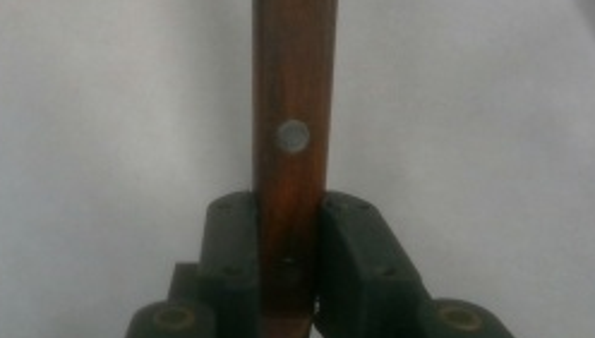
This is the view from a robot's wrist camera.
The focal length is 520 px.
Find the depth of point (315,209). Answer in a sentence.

Looking through the camera, point (315,209) is about 8.8 centimetres away.

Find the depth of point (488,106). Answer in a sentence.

Looking through the camera, point (488,106) is about 14.6 centimetres away.

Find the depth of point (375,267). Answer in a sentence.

Looking through the camera, point (375,267) is about 7.4 centimetres away.

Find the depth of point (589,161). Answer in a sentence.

Looking through the camera, point (589,161) is about 14.8 centimetres away.

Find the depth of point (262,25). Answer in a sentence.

Looking through the camera, point (262,25) is about 7.9 centimetres away.

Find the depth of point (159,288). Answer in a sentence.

Looking through the camera, point (159,288) is about 13.0 centimetres away.

